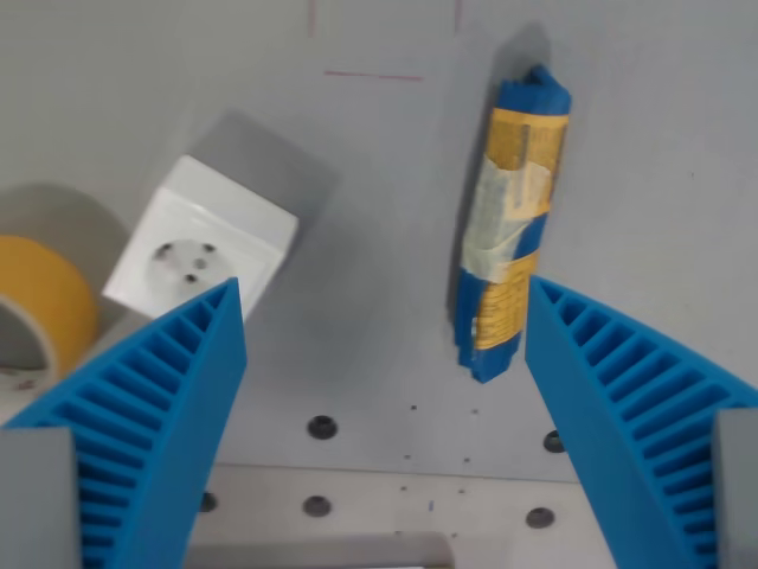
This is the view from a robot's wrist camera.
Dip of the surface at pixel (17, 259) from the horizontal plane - 90°
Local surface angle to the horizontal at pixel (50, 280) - 88°
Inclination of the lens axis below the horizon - 64°
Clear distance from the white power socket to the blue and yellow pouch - 81 millimetres
